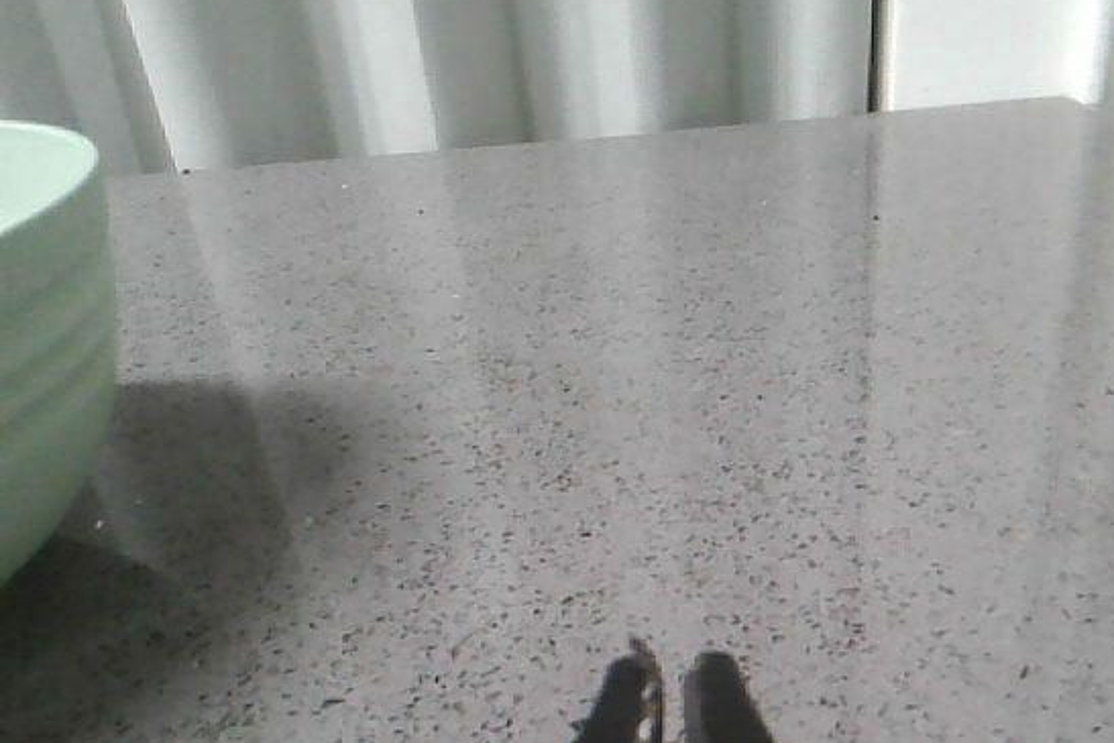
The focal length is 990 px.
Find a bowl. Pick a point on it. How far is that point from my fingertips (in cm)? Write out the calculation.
Where the fingertips would meet: pixel (665, 725), depth ~ 11.7 cm
Bowl: pixel (56, 273), depth ~ 19.4 cm
Forward = object depth - fingertip depth = 19.4 - 11.7 = 7.7 cm
Right of the fingertips ~ -11.7 cm
Down from the fingertips ~ -6.7 cm
Distance = sqrt(forward**2 + right**2 + down**2) = sqrt(7.7**2 + (-11.7)**2 + (-6.7)**2) = 15.5 cm
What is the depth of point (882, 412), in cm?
29.5
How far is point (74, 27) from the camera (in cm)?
60.1
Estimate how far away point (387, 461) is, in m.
0.291
